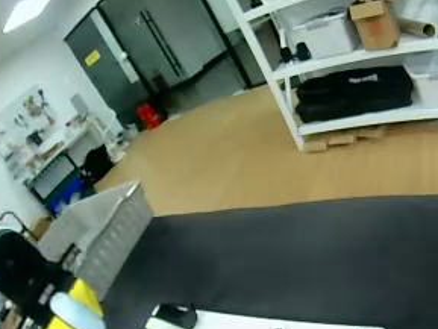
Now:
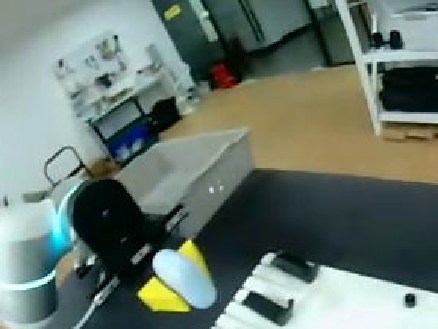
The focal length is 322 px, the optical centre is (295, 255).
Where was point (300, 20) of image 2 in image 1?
[216, 47]
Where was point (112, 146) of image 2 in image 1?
[51, 204]
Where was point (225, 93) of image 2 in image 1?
[152, 132]
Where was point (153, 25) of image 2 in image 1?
[76, 74]
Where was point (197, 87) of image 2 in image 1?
[126, 130]
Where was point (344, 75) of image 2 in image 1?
[262, 94]
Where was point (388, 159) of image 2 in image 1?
[313, 172]
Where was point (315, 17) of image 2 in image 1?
[230, 41]
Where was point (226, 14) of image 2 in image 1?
[144, 52]
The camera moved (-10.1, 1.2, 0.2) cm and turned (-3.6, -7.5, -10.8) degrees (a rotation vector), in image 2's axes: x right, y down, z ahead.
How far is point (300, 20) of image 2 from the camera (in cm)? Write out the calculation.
In image 1: (216, 47)
Lens distortion: too large to triangulate
Depth ≈ 296.0 cm
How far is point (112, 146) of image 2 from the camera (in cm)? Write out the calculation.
In image 1: (51, 204)
Lens distortion: too large to triangulate
Depth ≈ 290.2 cm
